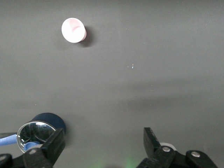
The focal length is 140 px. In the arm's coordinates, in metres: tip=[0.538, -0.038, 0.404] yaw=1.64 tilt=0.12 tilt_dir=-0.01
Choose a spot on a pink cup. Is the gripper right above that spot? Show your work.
Pink cup: pixel (73, 30)
Going straight down, the gripper lands at: (111, 80)
Gap right in the picture ≈ -0.126 m
Gap up in the picture ≈ 0.185 m
Picture right, in the arm's axes = (cos(yaw), sin(yaw)) = (cos(1.64), sin(1.64)) = (-0.069, 0.998)
Picture up, in the arm's axes = (-sin(yaw), cos(yaw)) = (-0.998, -0.069)
Move = gap right × picture right + gap up × picture up = -0.126 × (-0.069, 0.998) + 0.185 × (-0.998, -0.069) = (-0.176, -0.139) m
New position = tip + move = (0.538, -0.038) + (-0.176, -0.139) = (0.362, -0.177) m
Length of the move = √((-0.176)² + (-0.139)²) = 0.224 m
Lined up (within 0.02 m)? 0.224 ≥ 0.02, so no
